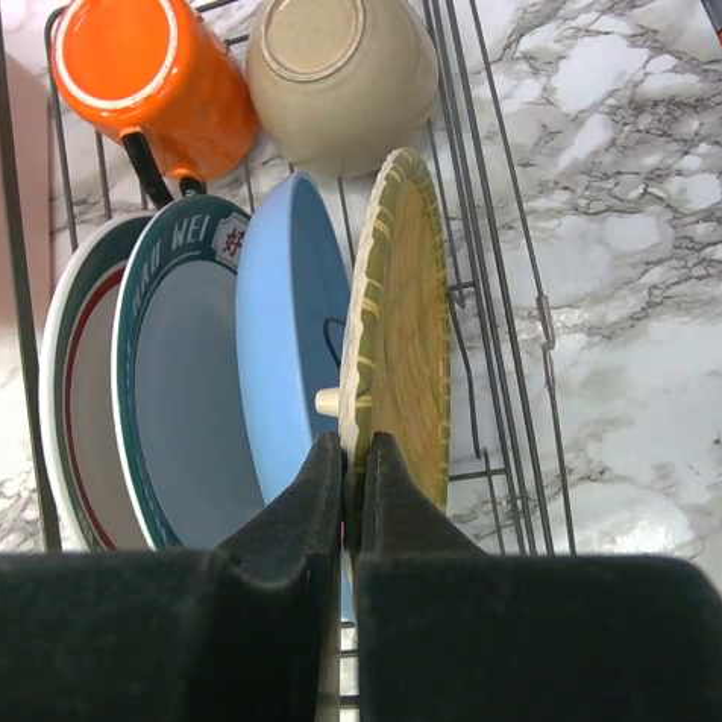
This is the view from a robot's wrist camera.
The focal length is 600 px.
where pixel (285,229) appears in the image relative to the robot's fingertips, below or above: above
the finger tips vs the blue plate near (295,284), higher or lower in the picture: lower
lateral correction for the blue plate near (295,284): left
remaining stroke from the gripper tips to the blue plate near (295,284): 0.063 m
